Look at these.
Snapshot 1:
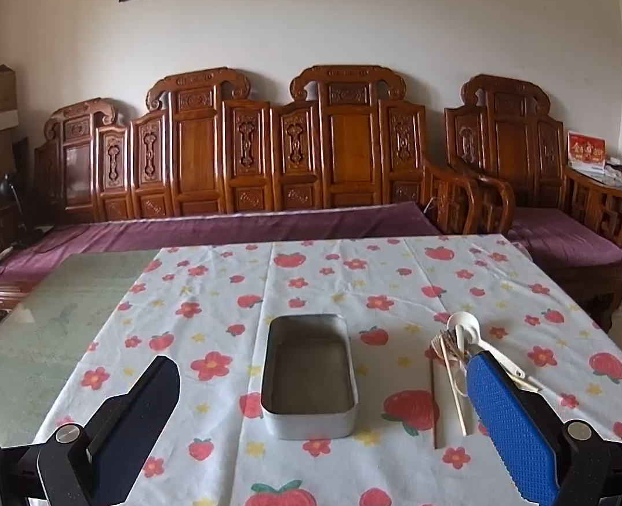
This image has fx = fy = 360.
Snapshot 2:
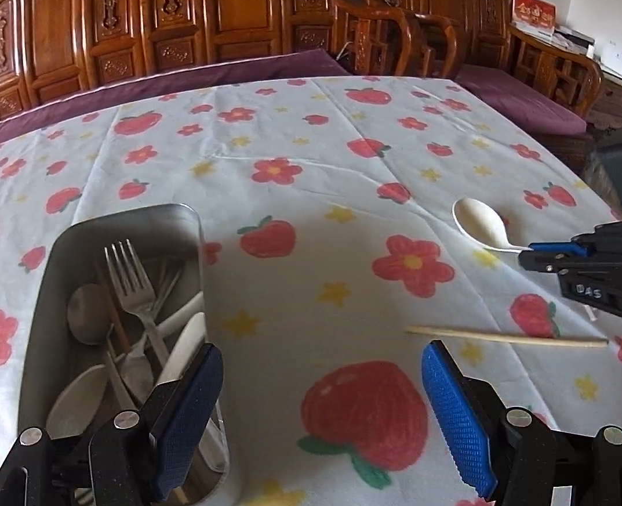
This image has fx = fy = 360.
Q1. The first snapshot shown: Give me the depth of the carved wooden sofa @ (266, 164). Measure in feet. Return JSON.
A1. {"result_ft": 5.1}

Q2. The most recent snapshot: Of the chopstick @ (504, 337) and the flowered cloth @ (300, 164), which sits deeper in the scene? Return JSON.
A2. {"result": "flowered cloth"}

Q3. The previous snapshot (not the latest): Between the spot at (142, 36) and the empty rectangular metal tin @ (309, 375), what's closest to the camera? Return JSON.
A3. {"result": "empty rectangular metal tin @ (309, 375)"}

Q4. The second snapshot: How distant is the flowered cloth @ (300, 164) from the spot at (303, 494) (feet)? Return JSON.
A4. {"result_ft": 1.1}

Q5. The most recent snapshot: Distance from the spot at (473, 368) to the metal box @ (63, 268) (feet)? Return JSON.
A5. {"result_ft": 1.0}

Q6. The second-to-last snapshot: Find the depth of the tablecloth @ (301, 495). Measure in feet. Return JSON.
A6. {"result_ft": 1.1}

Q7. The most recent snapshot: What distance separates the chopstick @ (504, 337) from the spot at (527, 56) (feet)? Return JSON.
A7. {"result_ft": 4.9}

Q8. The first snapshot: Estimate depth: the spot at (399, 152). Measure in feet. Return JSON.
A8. {"result_ft": 5.0}

